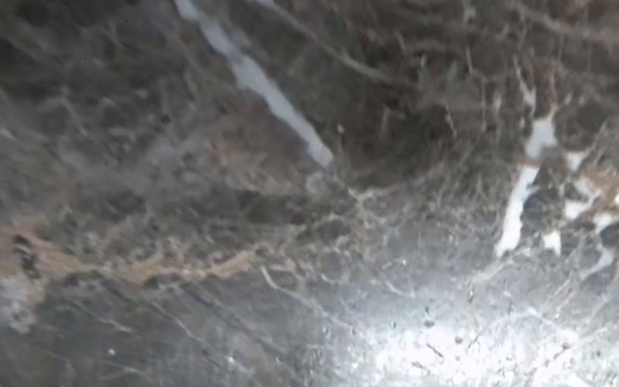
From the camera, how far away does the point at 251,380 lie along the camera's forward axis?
153mm

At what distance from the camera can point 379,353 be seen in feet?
0.476

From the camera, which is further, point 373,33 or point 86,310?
point 86,310

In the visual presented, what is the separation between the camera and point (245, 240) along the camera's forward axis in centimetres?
14.2

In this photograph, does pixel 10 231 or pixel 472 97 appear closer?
pixel 472 97

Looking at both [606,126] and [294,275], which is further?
[294,275]

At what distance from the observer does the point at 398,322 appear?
5.58 inches

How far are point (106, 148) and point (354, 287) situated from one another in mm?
69

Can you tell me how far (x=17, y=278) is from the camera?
0.503ft

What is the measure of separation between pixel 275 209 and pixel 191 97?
0.032m

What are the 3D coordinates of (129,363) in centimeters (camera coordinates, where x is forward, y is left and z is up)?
(15.6, 4.8, -4.6)

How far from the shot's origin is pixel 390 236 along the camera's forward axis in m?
0.136

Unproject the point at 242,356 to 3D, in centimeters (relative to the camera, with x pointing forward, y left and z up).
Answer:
(15.1, 1.8, -4.5)

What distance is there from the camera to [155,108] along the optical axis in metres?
0.137

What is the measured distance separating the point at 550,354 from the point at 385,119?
85mm

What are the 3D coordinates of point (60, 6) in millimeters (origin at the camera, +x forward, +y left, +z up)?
(135, 52, 38)

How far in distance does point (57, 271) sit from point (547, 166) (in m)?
0.132

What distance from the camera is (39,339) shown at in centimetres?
15.8

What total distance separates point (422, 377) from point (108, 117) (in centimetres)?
10.5

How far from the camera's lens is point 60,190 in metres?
0.146

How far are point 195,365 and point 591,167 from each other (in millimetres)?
125
